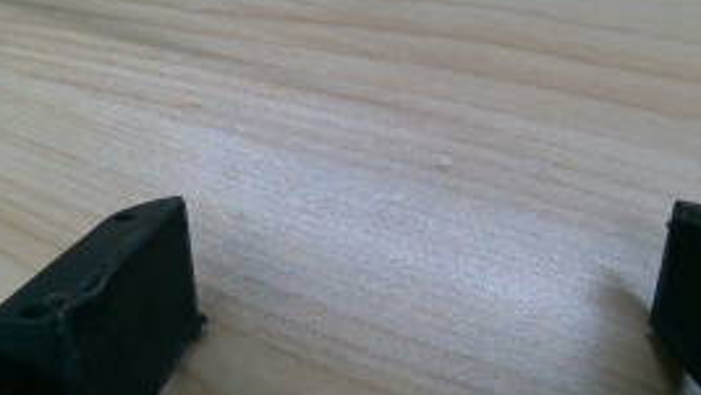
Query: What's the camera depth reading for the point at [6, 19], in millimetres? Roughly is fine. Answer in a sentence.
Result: The point at [6, 19] sits about 133 mm away.
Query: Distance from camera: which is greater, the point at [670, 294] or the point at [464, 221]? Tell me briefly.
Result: The point at [464, 221], by depth.
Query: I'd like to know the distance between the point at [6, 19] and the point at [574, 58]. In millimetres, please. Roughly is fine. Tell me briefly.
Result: Roughly 127 mm.
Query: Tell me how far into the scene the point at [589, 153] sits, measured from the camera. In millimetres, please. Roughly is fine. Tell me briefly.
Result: About 111 mm from the camera.
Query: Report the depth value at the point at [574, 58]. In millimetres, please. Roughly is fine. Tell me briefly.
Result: Depth: 122 mm.
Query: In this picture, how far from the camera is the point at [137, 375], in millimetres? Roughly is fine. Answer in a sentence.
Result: Its depth is about 72 mm.
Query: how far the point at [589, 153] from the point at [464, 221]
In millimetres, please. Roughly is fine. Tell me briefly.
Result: Just about 30 mm.
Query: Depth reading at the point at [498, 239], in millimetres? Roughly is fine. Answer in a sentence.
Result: Its depth is about 103 mm.
